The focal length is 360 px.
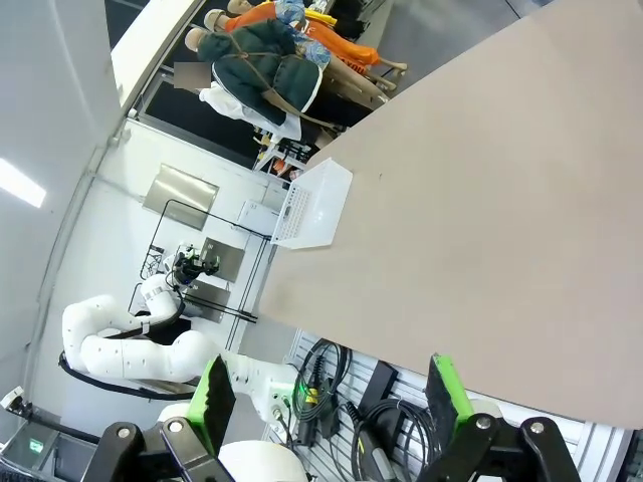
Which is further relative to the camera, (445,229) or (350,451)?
(350,451)

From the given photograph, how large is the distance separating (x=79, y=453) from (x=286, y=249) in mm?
4523

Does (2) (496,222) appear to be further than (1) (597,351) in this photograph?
Yes

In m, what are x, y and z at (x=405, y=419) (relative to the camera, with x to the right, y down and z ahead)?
(0.155, 0.314, 0.630)

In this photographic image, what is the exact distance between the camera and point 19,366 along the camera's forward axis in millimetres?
2969

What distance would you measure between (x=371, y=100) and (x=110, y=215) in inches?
125.66

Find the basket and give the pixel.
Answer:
(313, 208)

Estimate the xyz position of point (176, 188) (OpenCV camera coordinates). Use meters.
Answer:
(-1.782, -0.792, 4.118)

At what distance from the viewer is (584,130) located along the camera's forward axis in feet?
1.071

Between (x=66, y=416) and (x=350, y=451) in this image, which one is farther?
(x=66, y=416)

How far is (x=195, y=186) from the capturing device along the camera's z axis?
13.832 feet

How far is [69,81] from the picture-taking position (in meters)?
2.082

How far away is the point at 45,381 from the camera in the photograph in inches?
129.72

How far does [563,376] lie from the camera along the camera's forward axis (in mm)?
272

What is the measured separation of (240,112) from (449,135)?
80.50 inches

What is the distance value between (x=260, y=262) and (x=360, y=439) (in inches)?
156.75

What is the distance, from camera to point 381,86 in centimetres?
306.4

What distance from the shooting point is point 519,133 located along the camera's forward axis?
42.6 cm
